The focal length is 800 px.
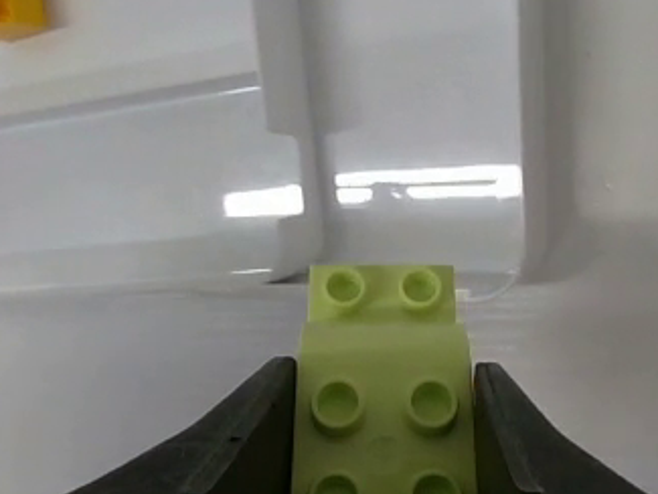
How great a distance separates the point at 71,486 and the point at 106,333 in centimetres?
8.7

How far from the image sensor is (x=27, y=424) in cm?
42.0

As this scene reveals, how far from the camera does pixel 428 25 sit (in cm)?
30.1

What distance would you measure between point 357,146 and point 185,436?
225 millimetres

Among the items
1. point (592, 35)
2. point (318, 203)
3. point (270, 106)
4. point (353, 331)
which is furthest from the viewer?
point (318, 203)

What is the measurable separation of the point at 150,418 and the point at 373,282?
24.3 centimetres

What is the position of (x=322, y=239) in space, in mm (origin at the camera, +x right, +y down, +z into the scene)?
(-2, -3, 329)

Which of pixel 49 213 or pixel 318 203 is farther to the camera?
pixel 49 213

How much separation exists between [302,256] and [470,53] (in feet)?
0.332

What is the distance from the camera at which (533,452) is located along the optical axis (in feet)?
0.309

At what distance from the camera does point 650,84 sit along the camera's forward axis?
10.59 inches

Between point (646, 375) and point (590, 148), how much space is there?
3.37 inches

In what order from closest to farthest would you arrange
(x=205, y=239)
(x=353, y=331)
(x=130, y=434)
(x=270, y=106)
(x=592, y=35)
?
(x=353, y=331), (x=592, y=35), (x=270, y=106), (x=205, y=239), (x=130, y=434)

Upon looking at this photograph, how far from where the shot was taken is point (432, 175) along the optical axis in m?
0.306

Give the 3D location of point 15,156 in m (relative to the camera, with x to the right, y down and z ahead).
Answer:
(-0.149, -0.043, 0.398)

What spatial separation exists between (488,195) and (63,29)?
211 mm

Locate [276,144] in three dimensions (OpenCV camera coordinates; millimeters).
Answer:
(-21, -42, 334)

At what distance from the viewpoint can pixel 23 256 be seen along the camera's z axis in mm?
403

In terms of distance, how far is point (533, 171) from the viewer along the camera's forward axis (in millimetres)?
288

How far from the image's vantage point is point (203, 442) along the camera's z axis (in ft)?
0.334

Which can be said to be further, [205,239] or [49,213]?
[49,213]

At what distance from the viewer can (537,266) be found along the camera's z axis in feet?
0.960

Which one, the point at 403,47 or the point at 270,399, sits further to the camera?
the point at 403,47
